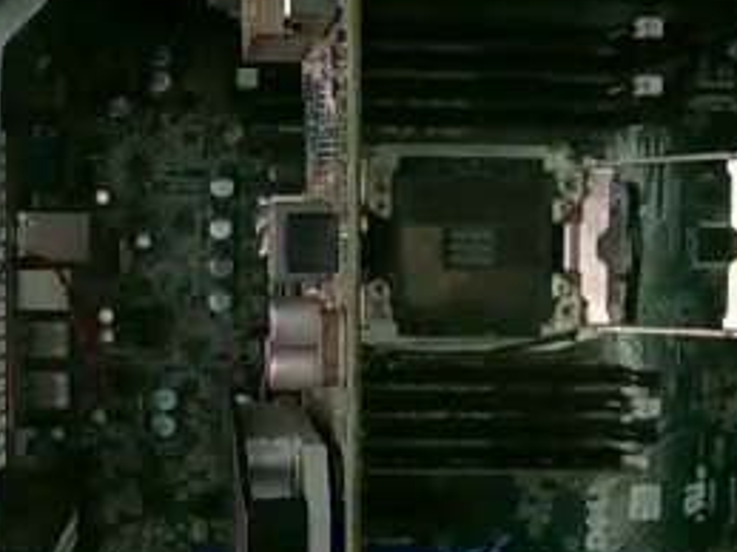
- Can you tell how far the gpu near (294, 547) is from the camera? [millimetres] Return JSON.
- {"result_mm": 138}
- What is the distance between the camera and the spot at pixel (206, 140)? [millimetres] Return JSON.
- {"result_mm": 413}
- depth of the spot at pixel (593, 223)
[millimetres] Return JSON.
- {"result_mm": 422}
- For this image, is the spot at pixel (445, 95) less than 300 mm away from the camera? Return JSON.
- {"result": false}
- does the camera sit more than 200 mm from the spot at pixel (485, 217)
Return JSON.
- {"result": true}
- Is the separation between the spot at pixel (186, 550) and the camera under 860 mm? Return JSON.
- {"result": true}
